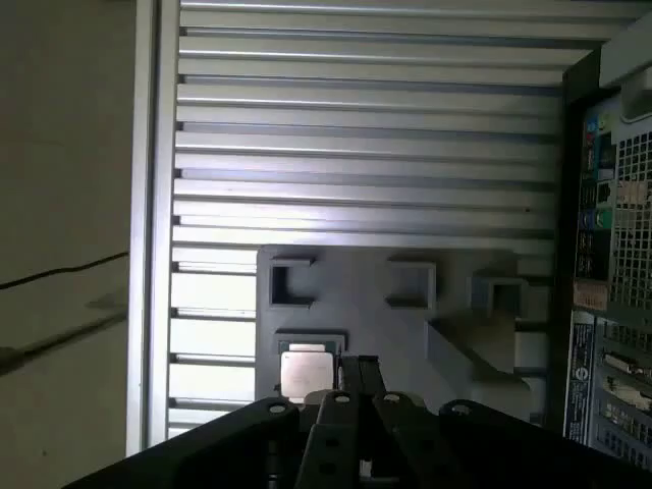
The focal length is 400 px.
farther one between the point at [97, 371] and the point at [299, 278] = point at [97, 371]
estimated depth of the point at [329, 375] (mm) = 323
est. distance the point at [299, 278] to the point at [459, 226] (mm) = 142
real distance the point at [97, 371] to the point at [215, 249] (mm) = 1100
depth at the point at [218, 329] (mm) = 345
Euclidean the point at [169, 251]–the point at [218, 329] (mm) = 79
